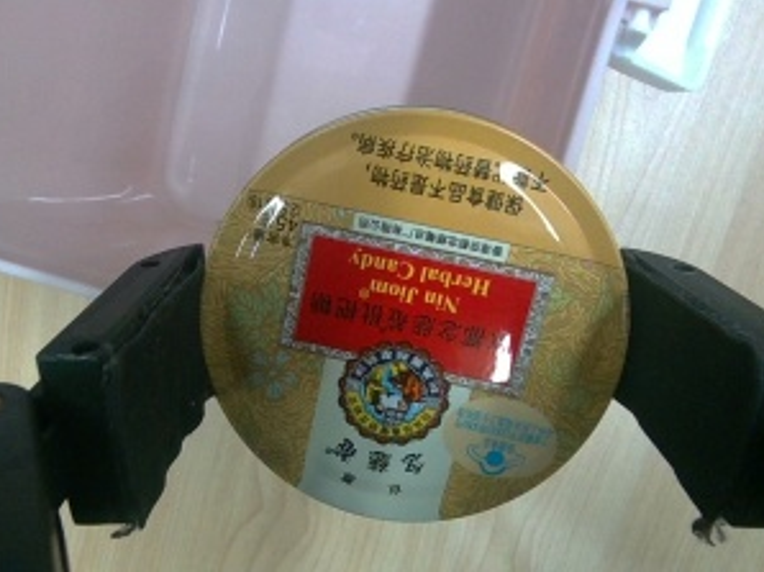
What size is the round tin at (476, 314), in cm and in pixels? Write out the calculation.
Actual size ~ 6.7 cm
Edges: (203, 314), (624, 314)
Apparent size = 624 - 203 = 421 px
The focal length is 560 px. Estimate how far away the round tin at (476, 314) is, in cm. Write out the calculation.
Distance from the camera = focal length * actual size / apparent size = 560 * 6.7 / 421 = 8.9 cm
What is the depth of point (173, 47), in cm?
24.4
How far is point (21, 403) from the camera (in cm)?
6.4
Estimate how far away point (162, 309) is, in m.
0.08
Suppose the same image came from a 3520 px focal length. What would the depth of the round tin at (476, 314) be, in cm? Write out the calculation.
Distance from the camera = focal length * actual size / apparent size = 3520 * 6.7 / 421 = 56.0 cm
